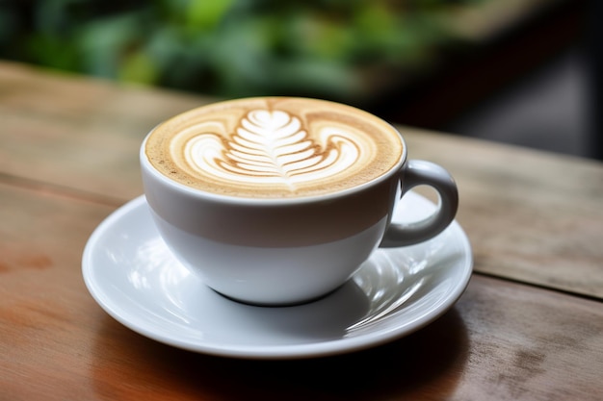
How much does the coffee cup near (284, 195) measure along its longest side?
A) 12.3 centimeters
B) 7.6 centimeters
A)

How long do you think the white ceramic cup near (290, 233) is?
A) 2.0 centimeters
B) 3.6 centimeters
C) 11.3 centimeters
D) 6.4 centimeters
C)

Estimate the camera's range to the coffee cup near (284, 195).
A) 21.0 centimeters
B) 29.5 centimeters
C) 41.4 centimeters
C)

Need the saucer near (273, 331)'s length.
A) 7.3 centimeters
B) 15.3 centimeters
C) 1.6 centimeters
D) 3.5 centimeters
B)

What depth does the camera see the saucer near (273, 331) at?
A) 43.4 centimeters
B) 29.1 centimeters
A)

